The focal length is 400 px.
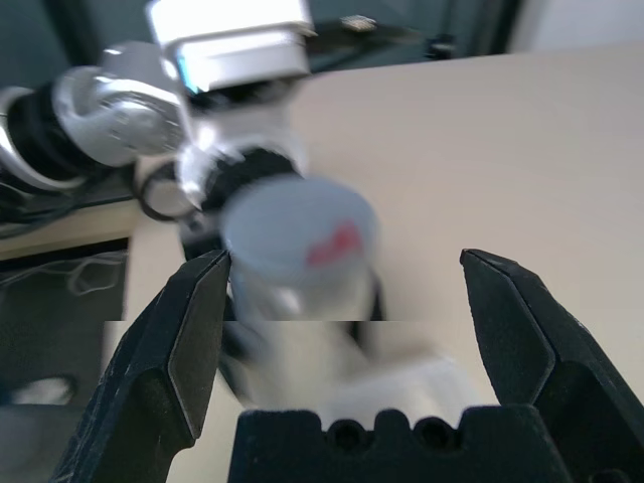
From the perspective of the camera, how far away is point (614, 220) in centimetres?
44.6

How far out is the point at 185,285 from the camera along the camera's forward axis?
0.10 metres

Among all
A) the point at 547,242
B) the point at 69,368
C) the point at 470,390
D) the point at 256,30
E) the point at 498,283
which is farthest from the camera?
the point at 69,368

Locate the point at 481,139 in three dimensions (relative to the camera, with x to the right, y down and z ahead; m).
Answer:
(0.241, -0.148, 0.566)

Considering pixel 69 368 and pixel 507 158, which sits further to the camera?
pixel 69 368

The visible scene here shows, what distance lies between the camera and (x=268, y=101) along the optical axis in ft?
0.60

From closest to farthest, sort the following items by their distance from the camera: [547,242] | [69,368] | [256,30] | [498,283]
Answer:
[498,283], [256,30], [547,242], [69,368]

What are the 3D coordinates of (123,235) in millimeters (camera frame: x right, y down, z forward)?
(-531, -16, 1097)

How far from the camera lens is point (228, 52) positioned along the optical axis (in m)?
0.15

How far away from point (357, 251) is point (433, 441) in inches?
2.76

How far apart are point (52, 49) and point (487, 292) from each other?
4.226ft

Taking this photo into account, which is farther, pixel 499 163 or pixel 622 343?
pixel 499 163

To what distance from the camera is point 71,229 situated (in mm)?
1085

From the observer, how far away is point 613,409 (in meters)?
0.07

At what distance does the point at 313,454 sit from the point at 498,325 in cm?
6.2

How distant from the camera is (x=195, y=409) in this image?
85 mm

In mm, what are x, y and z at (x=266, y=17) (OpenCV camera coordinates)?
(-18, -83, 146)

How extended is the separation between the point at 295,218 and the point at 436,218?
348 mm

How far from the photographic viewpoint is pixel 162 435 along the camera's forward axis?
0.258ft

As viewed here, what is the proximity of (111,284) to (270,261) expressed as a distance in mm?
1104

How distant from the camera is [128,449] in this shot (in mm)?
67

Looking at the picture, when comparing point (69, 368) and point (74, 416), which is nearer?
point (74, 416)
